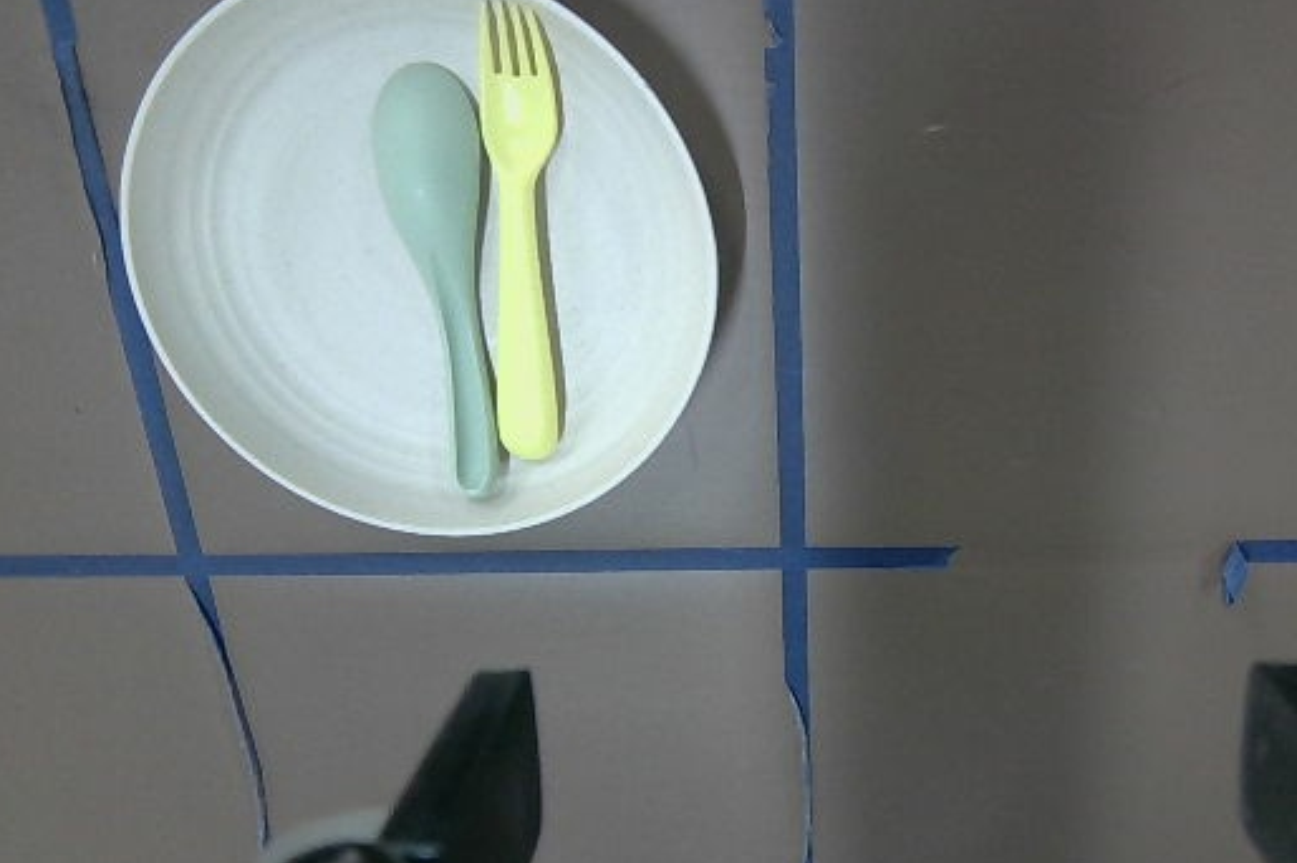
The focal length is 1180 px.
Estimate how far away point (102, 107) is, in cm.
39.8
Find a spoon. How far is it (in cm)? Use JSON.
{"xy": [425, 127], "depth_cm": 38.4}
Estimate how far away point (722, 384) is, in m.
0.431
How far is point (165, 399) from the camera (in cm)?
43.9
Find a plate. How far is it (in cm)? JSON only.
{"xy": [286, 311], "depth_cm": 41.8}
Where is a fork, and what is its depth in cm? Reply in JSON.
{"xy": [516, 56], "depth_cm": 37.7}
